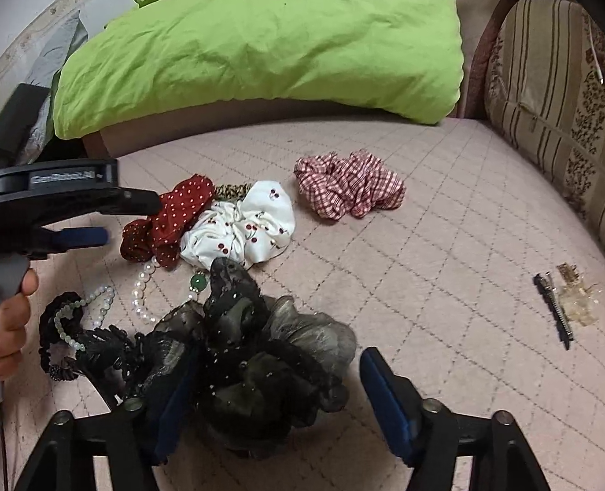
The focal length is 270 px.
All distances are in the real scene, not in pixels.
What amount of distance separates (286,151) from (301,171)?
105mm

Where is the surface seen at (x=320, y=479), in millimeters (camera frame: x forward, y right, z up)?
(94, 12, -111)

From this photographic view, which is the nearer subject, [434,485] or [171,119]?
[434,485]

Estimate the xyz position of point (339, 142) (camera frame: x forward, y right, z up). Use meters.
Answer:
(0.322, 0.047, 0.130)

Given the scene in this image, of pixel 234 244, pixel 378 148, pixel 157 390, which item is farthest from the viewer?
pixel 378 148

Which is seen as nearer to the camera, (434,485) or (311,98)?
(434,485)

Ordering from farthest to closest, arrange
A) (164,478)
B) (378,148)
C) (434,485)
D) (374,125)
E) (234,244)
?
(374,125) → (378,148) → (234,244) → (164,478) → (434,485)

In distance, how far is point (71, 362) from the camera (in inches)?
5.25

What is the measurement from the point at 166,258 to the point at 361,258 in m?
0.144

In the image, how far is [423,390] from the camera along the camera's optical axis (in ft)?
0.397

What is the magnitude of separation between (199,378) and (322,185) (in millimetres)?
156

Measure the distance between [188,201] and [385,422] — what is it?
18.7cm

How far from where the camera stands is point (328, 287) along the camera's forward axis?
6.87 inches

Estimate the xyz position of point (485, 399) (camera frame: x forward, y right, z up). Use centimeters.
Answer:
(10.9, 10.7, -8.2)

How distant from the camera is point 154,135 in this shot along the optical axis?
16.52 inches

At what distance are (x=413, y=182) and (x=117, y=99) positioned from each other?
43.9cm

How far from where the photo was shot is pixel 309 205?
0.233 m

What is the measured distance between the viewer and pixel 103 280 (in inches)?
7.81

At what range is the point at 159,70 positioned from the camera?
29.2 centimetres

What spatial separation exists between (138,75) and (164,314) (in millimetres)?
368

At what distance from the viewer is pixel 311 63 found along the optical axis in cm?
29.5

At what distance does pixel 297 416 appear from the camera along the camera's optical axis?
90mm

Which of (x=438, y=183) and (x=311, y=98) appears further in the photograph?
(x=311, y=98)
